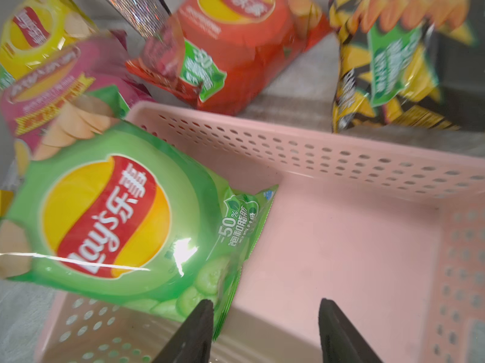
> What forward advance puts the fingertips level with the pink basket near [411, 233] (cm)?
Still 10.3 centimetres.
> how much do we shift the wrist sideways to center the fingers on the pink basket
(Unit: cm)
Close to 14.4 centimetres to the right.
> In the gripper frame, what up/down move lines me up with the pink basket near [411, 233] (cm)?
Shift 3.7 centimetres down.
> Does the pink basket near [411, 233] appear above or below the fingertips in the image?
In the image, the pink basket near [411, 233] is above the fingertips.
